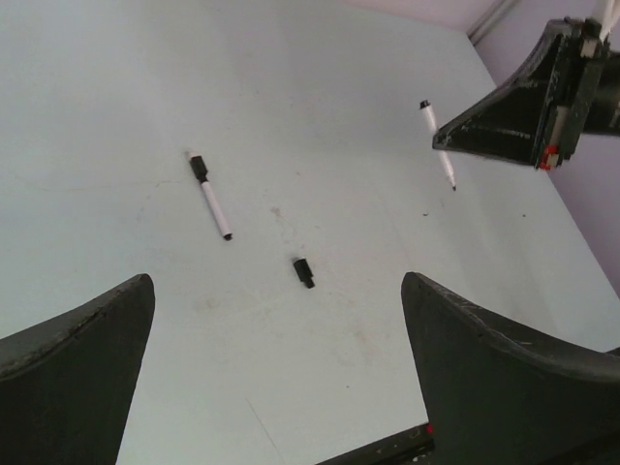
Which has the lower depth value, pixel (597, 445) or pixel (458, 418)? Answer: pixel (597, 445)
pixel (430, 209) vs pixel (605, 142), which is further away Answer: pixel (605, 142)
Which has the larger depth value, pixel (71, 222) or pixel (167, 85)? Answer: pixel (167, 85)
how far away is pixel (597, 445) from pixel (430, 209)
No need to be exact. Answer: about 23 inches
Estimate how far pixel (458, 418) lies from pixel (20, 48) in the physical scene. No need to be exact. Answer: about 22 inches
Is pixel (20, 48) nearer than 11 inches to the camera or not? (Y/N) Answer: N
